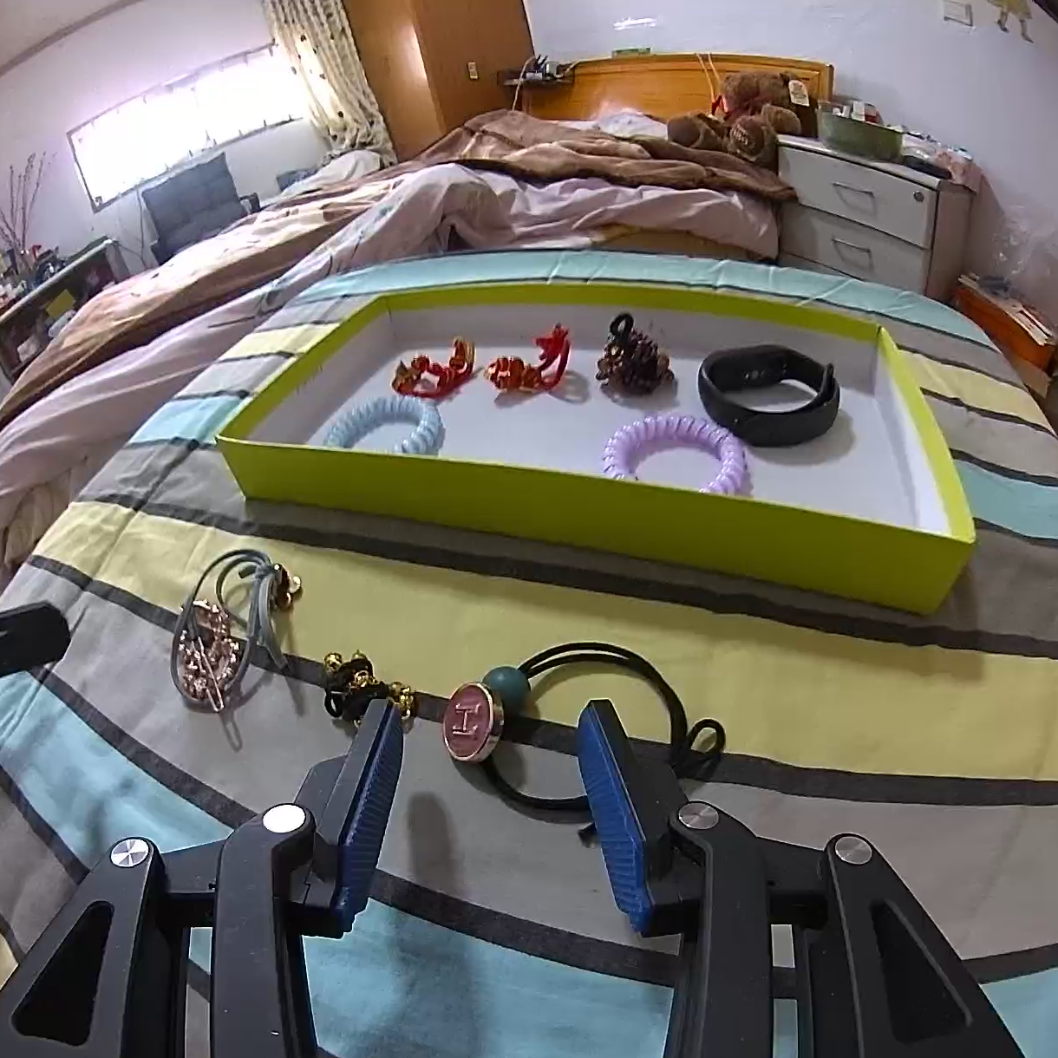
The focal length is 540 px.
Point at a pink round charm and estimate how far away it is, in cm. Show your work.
Pixel: (473, 718)
Edge pixels: (472, 682), (472, 762)
Size in the image = 762 − 682 = 80 px
Physical size ≈ 2.0 cm
Distance from the camera = focal length × physical size / size in the image = 540 × 2.0 / 80 = 13.5 cm
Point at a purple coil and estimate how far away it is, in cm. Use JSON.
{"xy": [656, 432], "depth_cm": 19.1}
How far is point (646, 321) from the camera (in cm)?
23.8
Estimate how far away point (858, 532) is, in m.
0.117
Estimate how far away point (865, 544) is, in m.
0.119
